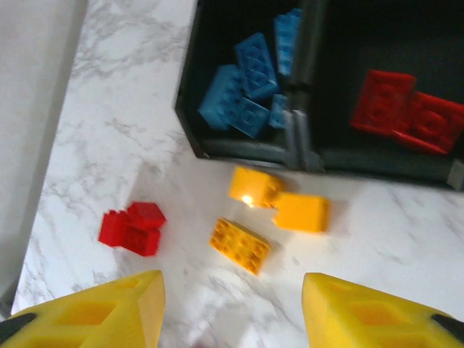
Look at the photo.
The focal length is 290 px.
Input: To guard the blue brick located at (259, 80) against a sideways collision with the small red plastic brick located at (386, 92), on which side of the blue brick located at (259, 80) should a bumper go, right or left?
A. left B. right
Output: B.
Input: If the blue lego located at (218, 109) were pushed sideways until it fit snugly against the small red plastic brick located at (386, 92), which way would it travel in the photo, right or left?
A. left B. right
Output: B.
